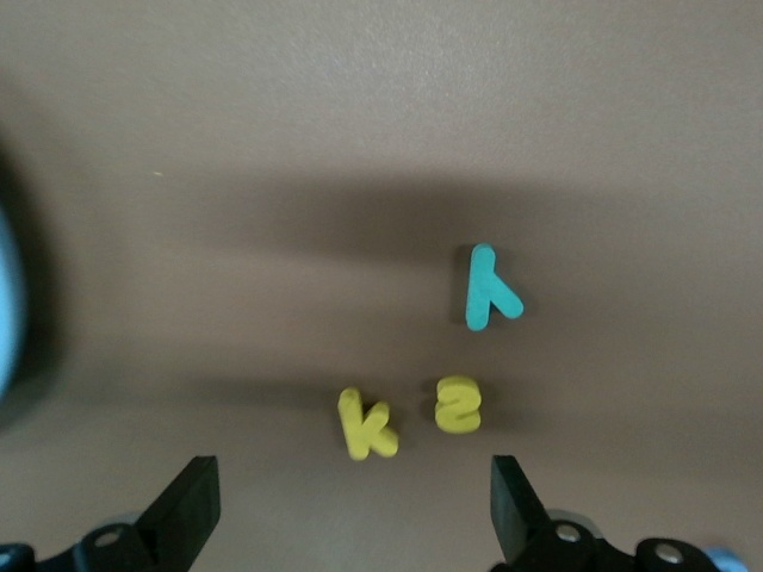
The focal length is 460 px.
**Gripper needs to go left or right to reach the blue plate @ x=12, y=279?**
left

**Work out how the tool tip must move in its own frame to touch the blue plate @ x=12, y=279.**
left by 129 mm, then up by 66 mm, then forward by 12 mm

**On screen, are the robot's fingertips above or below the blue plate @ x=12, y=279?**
below

